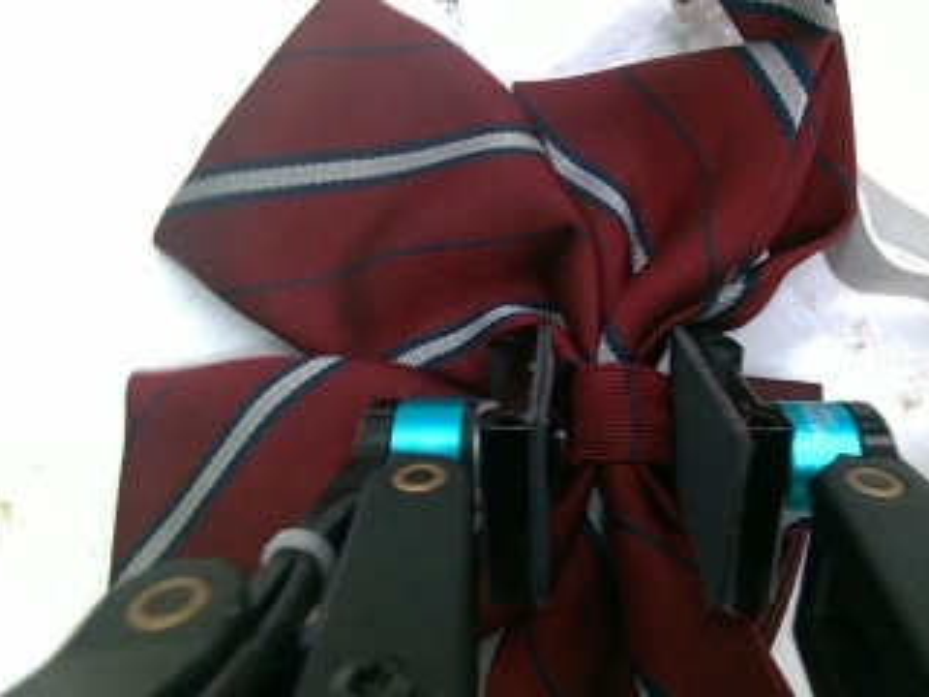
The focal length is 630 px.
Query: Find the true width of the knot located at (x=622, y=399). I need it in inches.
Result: 0.6 inches
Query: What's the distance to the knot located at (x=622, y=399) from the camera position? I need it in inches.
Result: 3.6 inches
